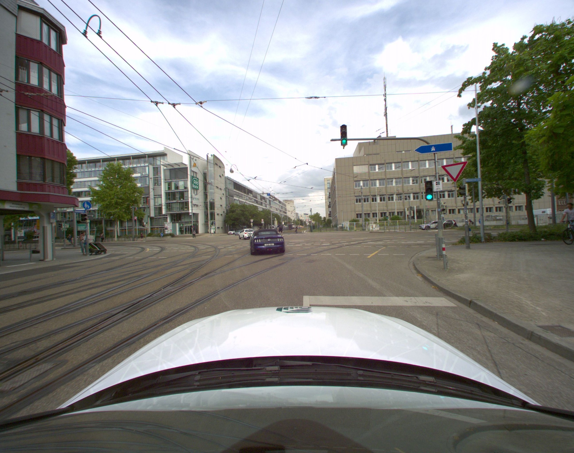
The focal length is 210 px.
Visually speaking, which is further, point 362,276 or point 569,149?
point 569,149

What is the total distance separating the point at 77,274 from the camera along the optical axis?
773 cm

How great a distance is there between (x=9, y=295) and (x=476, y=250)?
1585 centimetres

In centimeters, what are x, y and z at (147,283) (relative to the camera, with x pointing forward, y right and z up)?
(607, -405, -162)

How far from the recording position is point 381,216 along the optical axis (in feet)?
210

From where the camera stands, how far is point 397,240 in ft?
54.0

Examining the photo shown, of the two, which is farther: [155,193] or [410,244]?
[155,193]

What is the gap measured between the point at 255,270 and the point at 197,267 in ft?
8.48

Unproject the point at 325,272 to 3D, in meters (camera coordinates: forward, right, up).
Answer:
(6.72, 1.08, -1.46)

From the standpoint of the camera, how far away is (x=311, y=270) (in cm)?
697

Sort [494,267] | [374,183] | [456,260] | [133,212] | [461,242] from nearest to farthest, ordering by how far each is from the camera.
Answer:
[494,267]
[456,260]
[461,242]
[133,212]
[374,183]

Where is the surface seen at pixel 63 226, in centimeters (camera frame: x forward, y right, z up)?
(7023, -7445, -52)

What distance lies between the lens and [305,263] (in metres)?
8.18

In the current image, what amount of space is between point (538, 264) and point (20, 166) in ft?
76.1

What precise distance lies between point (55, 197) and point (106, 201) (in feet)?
101

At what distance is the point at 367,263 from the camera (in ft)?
26.5

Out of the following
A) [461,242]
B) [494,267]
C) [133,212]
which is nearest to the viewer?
[494,267]

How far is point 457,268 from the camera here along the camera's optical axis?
6.39 metres

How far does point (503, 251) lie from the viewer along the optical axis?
28.5 feet

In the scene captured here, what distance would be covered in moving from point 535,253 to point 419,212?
204 ft

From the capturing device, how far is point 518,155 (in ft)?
44.1

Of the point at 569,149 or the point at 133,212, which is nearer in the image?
the point at 569,149

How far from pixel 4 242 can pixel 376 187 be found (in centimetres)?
6769
